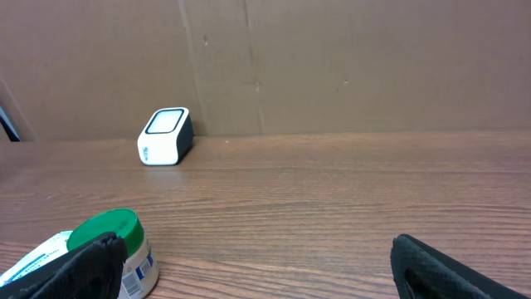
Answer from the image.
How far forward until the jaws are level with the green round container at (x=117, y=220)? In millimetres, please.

approximately 149 mm

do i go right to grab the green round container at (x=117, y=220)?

no

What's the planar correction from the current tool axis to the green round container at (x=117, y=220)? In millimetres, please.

152 mm left, 112 mm down

